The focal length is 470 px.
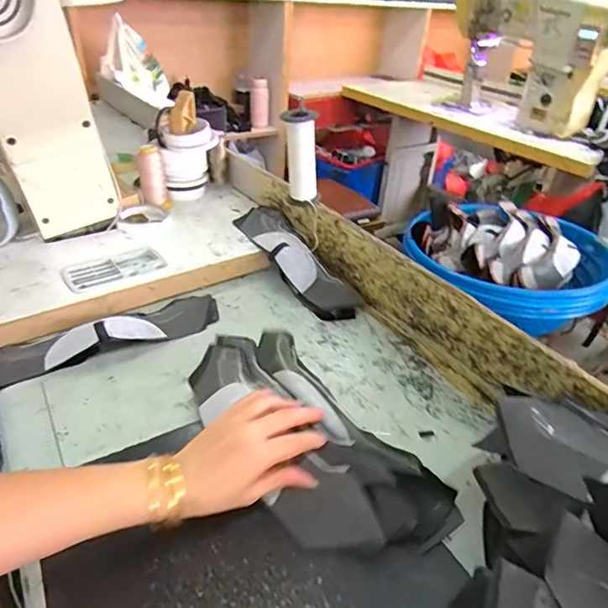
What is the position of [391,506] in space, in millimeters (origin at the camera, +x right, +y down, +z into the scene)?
(72, 167, 383)

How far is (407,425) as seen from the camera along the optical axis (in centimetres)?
55.6

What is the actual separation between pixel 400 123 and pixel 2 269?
5.497ft

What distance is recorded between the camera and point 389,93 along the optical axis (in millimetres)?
2102

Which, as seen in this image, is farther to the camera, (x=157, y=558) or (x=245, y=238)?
(x=245, y=238)

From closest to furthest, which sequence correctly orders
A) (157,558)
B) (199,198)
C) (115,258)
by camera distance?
1. (157,558)
2. (115,258)
3. (199,198)

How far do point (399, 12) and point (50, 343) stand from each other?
211.8 centimetres

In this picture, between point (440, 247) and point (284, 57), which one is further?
point (284, 57)

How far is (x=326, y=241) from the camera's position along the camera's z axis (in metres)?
0.80

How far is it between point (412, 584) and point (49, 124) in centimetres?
71.8

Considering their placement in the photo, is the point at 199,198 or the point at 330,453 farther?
the point at 199,198

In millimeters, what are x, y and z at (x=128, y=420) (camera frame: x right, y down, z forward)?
(-199, 132, 531)

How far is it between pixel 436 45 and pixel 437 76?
24.8 cm

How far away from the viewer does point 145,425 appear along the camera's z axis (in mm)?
523

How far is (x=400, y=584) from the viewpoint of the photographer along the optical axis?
37.6 cm

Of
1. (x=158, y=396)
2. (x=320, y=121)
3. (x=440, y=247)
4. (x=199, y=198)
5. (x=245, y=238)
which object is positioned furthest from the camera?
(x=320, y=121)

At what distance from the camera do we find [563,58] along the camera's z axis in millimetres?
1430

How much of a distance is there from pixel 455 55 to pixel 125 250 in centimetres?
216.9

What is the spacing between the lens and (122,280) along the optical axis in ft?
2.27

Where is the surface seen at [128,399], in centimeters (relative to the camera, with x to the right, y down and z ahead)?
(-21.0, 11.4, 55.8)

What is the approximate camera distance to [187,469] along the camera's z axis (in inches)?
15.17

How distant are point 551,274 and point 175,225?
34.48 inches

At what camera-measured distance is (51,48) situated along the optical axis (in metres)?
0.59
